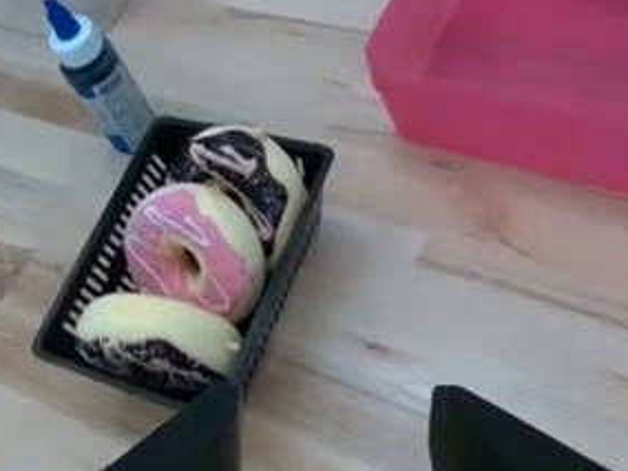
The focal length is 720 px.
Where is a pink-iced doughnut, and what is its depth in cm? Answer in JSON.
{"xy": [193, 246], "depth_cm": 36.7}
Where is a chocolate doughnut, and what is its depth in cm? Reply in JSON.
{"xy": [164, 343], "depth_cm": 32.7}
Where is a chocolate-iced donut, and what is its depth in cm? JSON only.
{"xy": [237, 162], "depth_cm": 37.0}
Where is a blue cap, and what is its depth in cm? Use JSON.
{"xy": [65, 25], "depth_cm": 40.6}
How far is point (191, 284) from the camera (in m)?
0.386
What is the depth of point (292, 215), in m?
0.375
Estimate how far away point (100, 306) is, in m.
0.343
